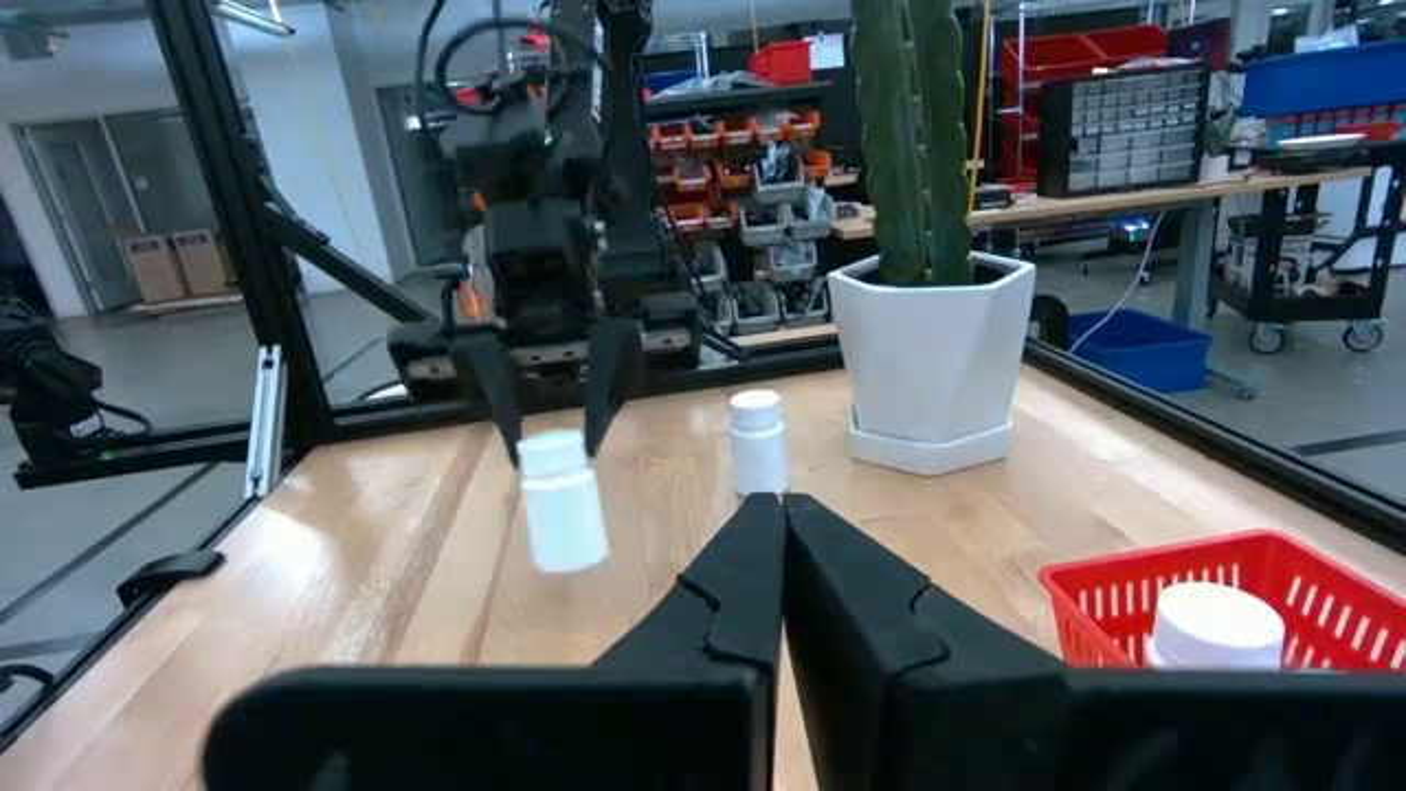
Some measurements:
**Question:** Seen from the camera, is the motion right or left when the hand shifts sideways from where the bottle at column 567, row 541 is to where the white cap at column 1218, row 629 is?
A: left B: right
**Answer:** B

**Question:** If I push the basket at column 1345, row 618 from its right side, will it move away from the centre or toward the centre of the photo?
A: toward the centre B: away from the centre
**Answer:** A

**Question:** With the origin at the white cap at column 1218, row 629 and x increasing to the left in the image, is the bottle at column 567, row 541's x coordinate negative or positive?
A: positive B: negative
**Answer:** A

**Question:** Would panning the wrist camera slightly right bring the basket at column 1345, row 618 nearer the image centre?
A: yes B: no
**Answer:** A

